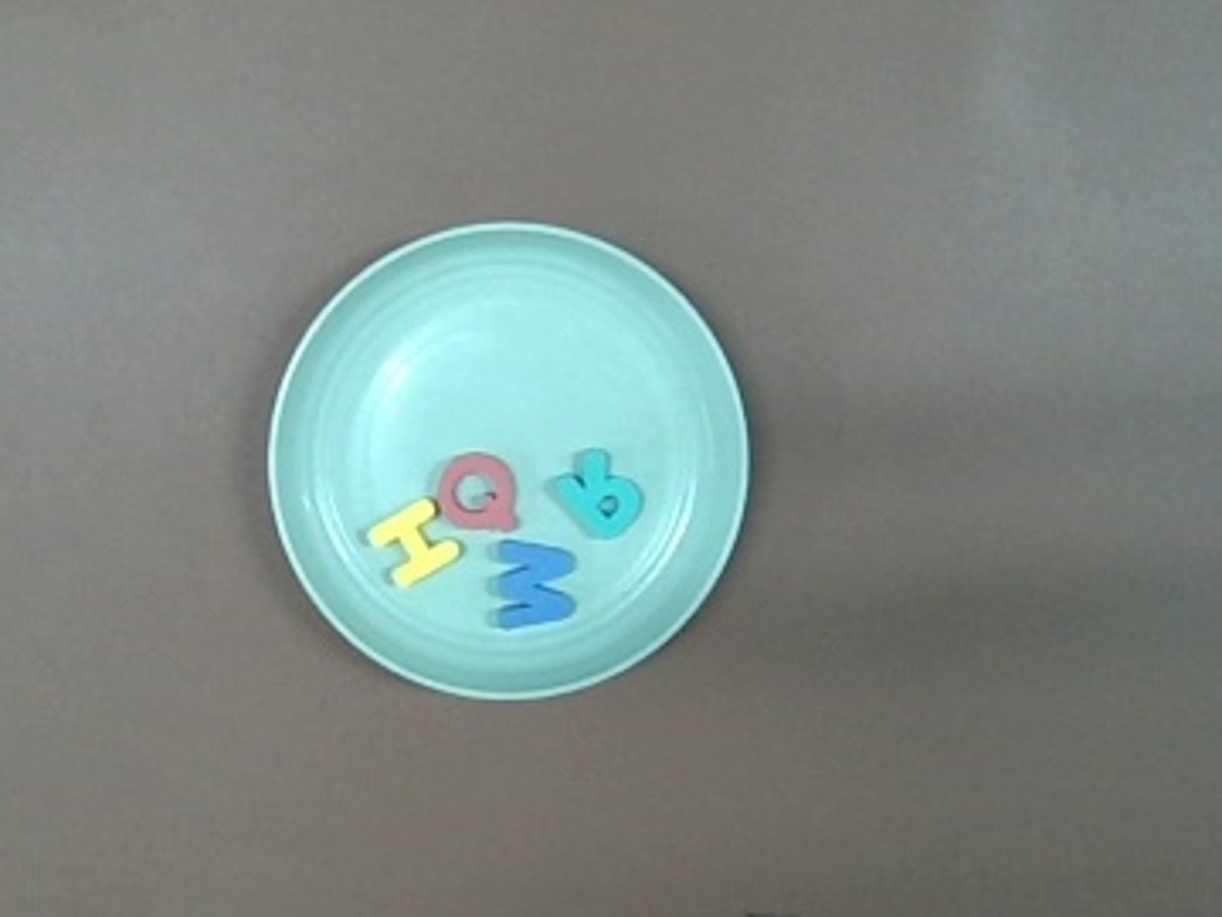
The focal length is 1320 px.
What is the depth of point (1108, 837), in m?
0.591
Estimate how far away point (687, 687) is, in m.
0.585
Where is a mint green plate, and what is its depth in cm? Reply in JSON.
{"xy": [497, 351], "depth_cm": 56.5}
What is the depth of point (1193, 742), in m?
0.587
